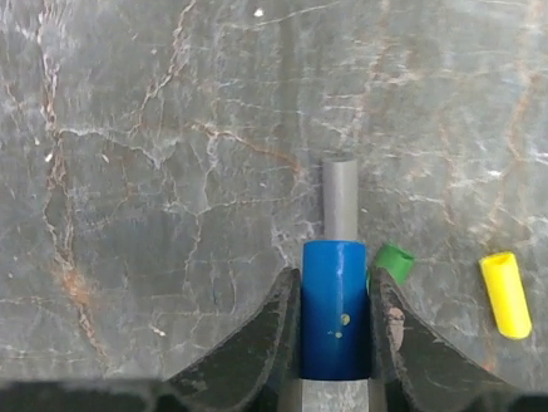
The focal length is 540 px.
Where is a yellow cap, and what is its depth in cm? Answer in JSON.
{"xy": [500, 271], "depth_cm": 19.9}
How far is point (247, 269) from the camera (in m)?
0.210
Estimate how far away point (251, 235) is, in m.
0.207
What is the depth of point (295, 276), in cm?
13.4
